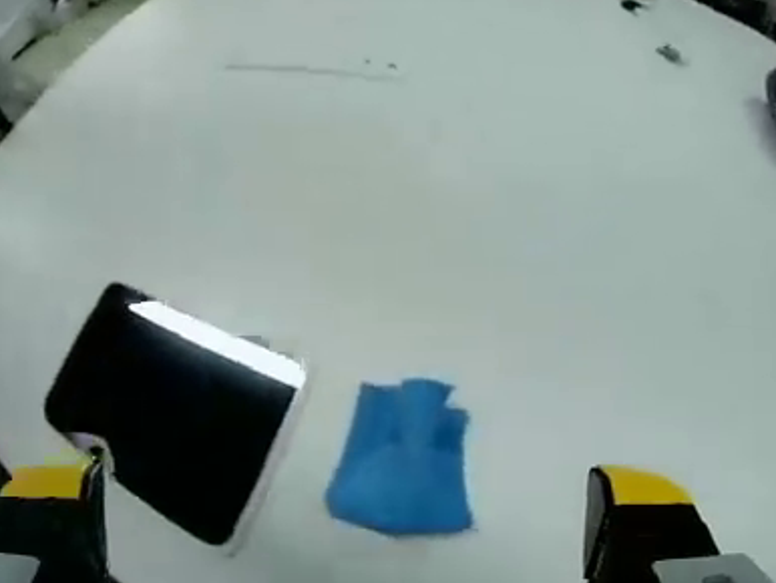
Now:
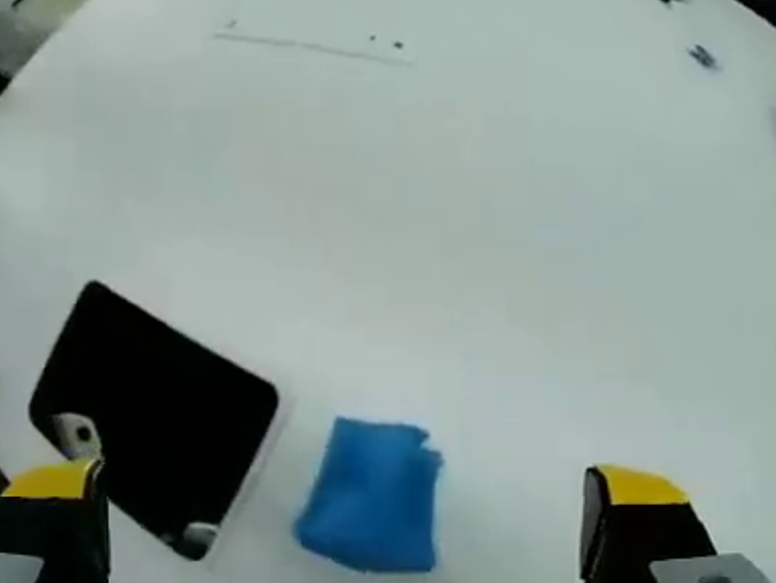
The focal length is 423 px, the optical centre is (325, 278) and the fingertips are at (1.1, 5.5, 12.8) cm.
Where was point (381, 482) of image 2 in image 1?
[409, 442]
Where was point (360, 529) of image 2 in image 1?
[391, 490]
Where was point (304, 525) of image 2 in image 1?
[333, 492]
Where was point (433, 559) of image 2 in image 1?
[467, 518]
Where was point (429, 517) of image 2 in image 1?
[459, 473]
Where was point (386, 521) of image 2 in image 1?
[416, 480]
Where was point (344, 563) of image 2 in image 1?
[375, 530]
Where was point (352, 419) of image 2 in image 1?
[376, 384]
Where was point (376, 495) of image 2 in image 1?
[405, 455]
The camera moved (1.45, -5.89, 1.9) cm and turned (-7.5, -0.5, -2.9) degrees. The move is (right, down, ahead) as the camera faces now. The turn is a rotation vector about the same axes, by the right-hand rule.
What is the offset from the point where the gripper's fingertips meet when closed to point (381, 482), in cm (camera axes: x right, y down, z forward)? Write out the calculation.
In image 1: (409, 442)
Lens distortion: too large to triangulate
Depth: about 24.3 cm
Right of the camera: about 3.5 cm
Down from the camera: about 12.9 cm
Offset = (right, down, depth) - fingertips = (3.5, 12.9, 24.3) - (1.1, 5.5, 12.8) = (2.4, 7.4, 11.5) cm
Between the fingers? no
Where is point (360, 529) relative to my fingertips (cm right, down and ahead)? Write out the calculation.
In image 1: (391, 490)
Lens distortion: too large to triangulate
Depth: about 23.4 cm
Right of the camera: about 2.2 cm
Down from the camera: about 15.9 cm
Offset = (right, down, depth) - fingertips = (2.2, 15.9, 23.4) - (1.1, 5.5, 12.8) = (1.1, 10.4, 10.6) cm
Between the fingers? no
